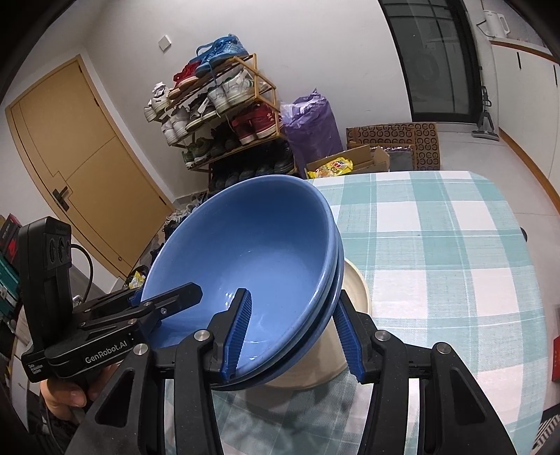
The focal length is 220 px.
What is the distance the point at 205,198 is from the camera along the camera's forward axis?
151.2cm

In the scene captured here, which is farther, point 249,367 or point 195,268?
point 195,268

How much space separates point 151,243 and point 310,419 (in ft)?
6.770

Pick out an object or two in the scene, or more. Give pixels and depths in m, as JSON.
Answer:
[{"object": "green-and-white checked cloth", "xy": [438, 252], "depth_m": 0.269}, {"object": "cream plate", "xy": [355, 291], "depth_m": 0.262}]

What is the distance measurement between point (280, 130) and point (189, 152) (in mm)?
587

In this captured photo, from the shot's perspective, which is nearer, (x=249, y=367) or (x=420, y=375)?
(x=420, y=375)

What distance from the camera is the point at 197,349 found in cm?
6.8

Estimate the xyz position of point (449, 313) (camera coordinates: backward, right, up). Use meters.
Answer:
(-0.207, 0.203, -0.092)

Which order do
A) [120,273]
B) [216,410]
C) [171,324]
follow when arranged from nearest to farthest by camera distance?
1. [171,324]
2. [216,410]
3. [120,273]

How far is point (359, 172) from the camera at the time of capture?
2.423 feet

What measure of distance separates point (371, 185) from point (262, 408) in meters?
0.447

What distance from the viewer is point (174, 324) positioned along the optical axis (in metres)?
0.161

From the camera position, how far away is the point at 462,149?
105.4 centimetres

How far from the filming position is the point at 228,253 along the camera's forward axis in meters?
0.218

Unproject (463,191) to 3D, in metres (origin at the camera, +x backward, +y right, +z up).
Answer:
(-0.316, 0.345, 0.100)

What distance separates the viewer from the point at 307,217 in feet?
0.546

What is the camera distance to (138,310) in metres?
0.118

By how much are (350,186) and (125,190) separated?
1963mm
